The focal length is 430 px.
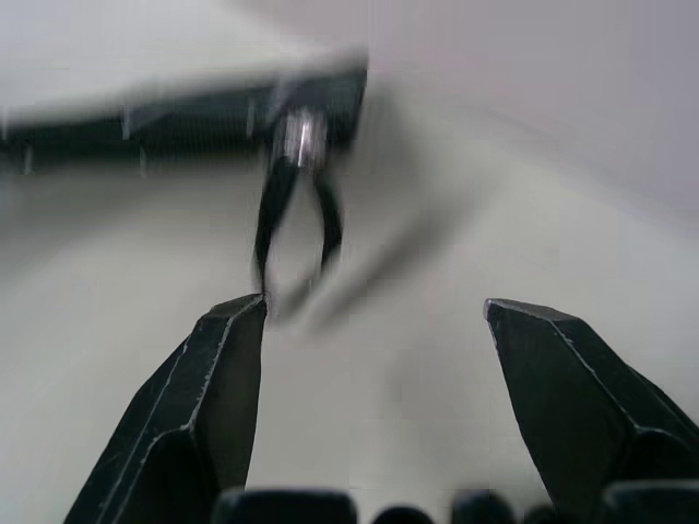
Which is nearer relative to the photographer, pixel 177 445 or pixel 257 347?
pixel 177 445

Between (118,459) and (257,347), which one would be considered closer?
(118,459)

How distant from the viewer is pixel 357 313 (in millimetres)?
156

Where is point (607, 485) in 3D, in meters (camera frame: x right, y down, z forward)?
(0.038, 0.032, 0.061)

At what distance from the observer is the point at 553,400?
73 millimetres

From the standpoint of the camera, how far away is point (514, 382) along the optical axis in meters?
0.088

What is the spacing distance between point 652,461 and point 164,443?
0.215ft

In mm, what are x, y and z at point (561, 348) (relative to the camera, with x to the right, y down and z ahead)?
(36, 14, 71)

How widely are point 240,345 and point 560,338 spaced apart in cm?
5.5

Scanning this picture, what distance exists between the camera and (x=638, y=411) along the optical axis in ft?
0.195

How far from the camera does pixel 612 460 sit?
6.1 centimetres

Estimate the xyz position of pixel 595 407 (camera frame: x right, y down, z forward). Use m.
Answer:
(0.037, 0.022, 0.063)

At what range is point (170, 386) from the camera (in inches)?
2.46

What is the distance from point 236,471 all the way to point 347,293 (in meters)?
0.101

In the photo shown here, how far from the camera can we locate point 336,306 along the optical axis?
6.27 inches

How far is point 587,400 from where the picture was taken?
65 millimetres

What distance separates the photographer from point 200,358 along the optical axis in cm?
6.6

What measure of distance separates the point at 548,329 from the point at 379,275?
0.323 ft

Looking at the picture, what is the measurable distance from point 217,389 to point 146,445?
12 millimetres
